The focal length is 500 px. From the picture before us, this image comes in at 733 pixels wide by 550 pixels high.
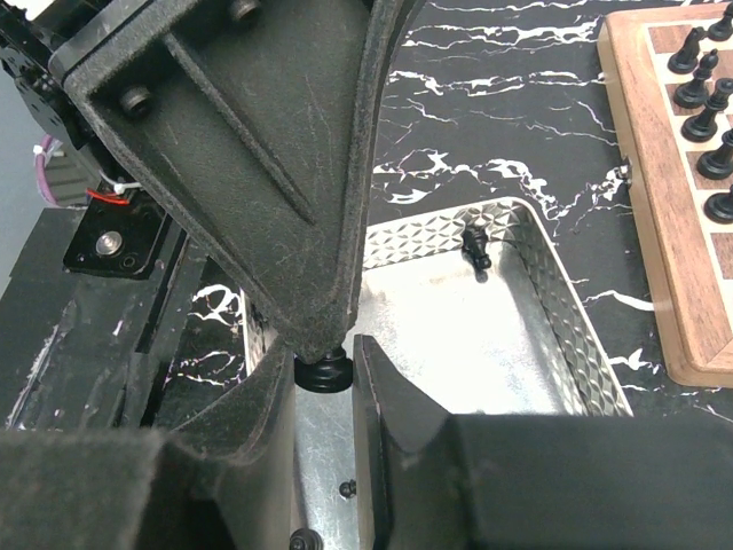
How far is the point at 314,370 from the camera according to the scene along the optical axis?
0.421 ft

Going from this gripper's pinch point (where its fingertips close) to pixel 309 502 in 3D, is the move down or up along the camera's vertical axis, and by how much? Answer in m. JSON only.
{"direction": "down", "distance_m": 0.100}

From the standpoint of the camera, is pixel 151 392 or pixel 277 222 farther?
pixel 151 392

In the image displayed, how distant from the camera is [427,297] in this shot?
31.3 centimetres

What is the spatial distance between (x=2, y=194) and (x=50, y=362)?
0.581ft

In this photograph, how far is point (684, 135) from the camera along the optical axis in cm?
32.9

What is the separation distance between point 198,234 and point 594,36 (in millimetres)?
426

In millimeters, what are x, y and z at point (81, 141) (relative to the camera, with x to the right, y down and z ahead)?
(-133, -62, 223)

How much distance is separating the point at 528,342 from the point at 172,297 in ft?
0.768

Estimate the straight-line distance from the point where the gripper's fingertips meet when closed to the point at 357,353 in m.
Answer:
0.027

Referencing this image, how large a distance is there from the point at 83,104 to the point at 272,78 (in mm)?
38

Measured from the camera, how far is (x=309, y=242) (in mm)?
115

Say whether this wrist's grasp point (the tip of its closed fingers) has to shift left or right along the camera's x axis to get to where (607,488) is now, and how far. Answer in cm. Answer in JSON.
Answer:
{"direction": "right", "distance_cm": 2.7}

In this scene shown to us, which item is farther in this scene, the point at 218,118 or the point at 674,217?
the point at 674,217

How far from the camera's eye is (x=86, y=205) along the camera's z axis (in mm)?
382

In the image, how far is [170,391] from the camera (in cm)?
30.0

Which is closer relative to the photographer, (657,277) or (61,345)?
(657,277)

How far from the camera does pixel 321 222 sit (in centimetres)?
11.4

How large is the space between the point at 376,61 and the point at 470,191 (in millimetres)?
262

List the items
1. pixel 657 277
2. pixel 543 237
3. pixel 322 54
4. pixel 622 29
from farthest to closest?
pixel 622 29
pixel 657 277
pixel 543 237
pixel 322 54

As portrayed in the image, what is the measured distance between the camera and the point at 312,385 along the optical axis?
0.129m

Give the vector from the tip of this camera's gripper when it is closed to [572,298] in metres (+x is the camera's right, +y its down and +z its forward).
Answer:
(0.115, -0.009, 0.109)

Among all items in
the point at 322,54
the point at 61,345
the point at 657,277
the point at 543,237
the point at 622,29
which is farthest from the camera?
the point at 622,29

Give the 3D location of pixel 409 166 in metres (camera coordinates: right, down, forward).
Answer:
(0.031, -0.080, 0.370)

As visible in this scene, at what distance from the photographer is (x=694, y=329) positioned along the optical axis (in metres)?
0.267

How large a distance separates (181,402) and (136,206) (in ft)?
0.529

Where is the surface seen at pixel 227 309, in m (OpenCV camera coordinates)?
(-0.093, 0.023, 0.325)
